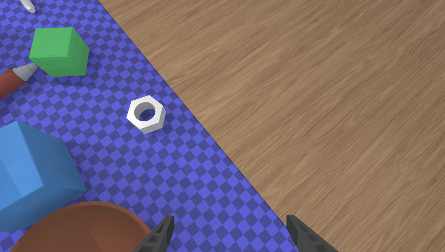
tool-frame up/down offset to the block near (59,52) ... Up: 13.1 cm
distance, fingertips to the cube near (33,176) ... 14.3 cm
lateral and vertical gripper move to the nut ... Left: 8.7 cm / up: 7.7 cm
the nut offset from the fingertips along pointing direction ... 8.8 cm
